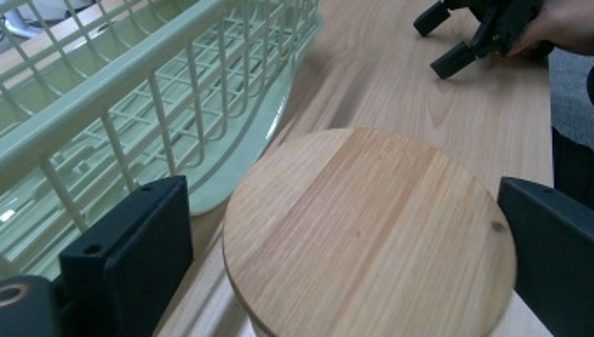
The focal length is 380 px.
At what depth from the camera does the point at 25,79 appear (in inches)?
12.82

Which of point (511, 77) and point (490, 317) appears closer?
point (490, 317)

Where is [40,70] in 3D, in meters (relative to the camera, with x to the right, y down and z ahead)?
(-0.225, -0.086, 0.335)

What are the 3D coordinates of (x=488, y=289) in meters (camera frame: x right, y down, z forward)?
(0.042, 0.026, 0.080)

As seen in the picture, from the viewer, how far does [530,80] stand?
1.301 ft

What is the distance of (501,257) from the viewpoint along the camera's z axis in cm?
7.7

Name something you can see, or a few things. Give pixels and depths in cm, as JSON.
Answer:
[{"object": "lid", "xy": [367, 245], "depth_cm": 8.8}]

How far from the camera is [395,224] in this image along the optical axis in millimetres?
92

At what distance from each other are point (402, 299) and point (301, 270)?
0.074 ft

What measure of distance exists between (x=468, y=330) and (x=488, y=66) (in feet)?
1.365

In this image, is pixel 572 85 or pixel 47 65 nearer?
pixel 47 65

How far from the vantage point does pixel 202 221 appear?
0.284 metres

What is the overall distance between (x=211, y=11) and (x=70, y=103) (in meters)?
0.086

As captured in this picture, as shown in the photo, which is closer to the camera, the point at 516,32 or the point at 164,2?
the point at 516,32

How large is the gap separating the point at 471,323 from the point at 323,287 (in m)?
0.031

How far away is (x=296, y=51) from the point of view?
1.156 ft

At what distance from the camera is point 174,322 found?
23.3 centimetres

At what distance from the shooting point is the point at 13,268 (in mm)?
140
